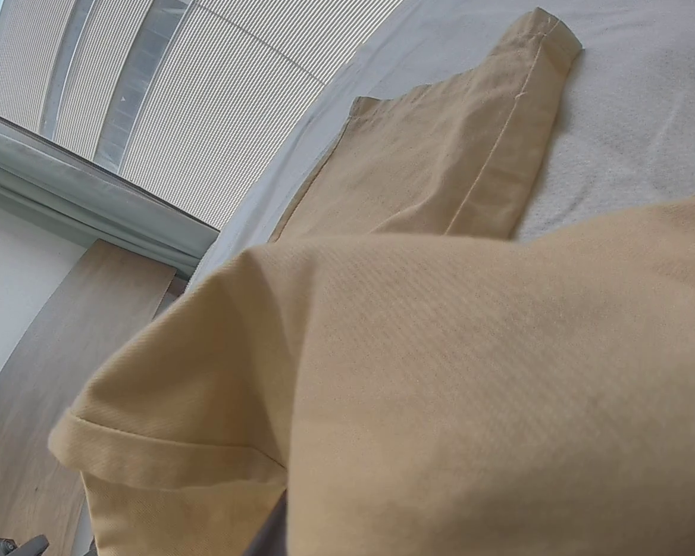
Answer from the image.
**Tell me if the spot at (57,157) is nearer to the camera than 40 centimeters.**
No

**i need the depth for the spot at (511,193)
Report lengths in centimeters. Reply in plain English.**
The range from the camera to the spot at (511,193) is 10 centimeters.

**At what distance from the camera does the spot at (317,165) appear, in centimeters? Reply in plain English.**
Looking through the camera, the spot at (317,165) is about 32 centimeters away.

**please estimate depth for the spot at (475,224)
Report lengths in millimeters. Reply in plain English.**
The depth of the spot at (475,224) is 96 millimeters.

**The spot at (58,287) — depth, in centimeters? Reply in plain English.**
From the viewpoint of this photo, the spot at (58,287) is 85 centimeters away.

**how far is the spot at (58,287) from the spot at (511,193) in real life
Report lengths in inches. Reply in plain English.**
Going straight from the spot at (511,193) to the spot at (58,287) covers 53 inches.

